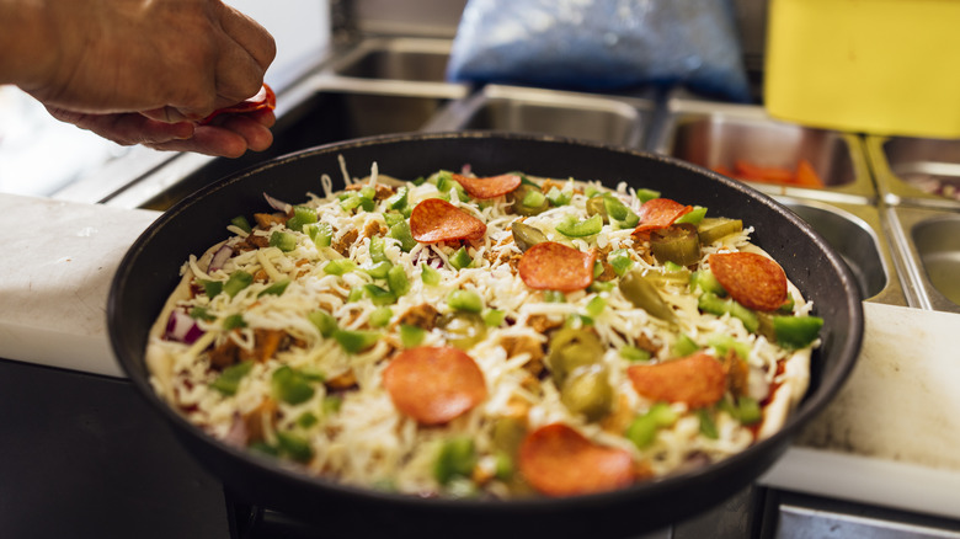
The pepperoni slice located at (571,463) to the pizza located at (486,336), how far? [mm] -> 92mm.
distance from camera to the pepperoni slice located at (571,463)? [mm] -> 409mm.
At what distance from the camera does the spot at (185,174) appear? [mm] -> 718mm.
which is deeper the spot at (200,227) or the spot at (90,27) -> The spot at (200,227).
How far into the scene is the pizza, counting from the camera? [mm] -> 482mm.
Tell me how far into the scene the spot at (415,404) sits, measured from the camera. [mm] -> 431mm.
